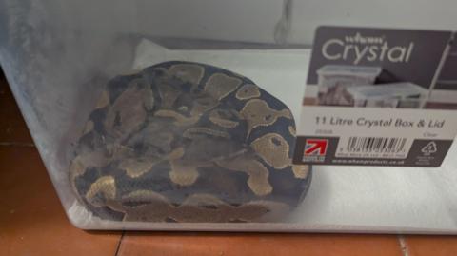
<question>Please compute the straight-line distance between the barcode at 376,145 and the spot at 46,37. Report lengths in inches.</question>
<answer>They're about 9.2 in apart.</answer>
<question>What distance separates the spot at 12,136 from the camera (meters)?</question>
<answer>0.566 m.</answer>
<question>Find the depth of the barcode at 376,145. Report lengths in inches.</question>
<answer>About 16.3 in from the camera.</answer>
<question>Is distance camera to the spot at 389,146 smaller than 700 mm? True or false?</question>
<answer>true</answer>
